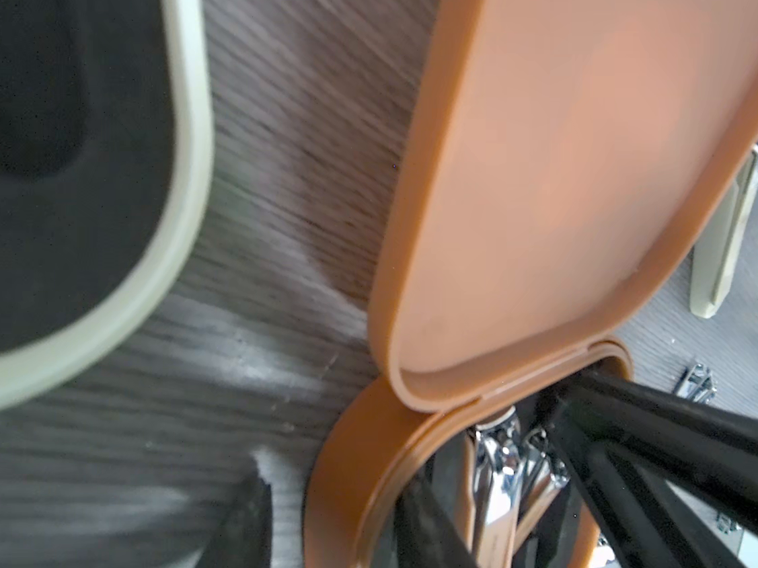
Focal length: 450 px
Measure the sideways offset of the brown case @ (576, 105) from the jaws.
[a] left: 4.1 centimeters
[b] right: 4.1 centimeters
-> b
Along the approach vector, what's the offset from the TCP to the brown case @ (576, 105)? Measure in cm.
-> 1.3 centimeters.
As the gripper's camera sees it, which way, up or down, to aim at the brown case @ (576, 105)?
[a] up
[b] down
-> a
